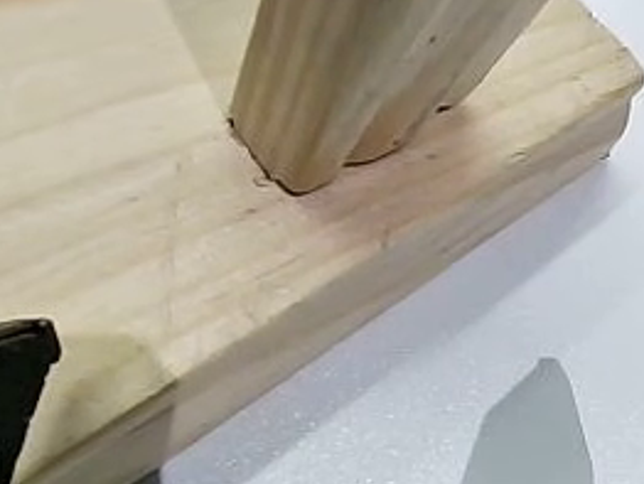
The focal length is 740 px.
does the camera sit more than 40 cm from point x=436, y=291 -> Nope
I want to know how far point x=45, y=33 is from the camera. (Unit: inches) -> About 5.4 in.
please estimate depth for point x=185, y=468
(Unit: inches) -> About 4.9 in from the camera.
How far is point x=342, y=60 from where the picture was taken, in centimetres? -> The depth is 9.7 cm.
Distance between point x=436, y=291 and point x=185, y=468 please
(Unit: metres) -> Somewhere around 0.056 m.
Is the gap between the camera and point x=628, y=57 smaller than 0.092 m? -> Nope
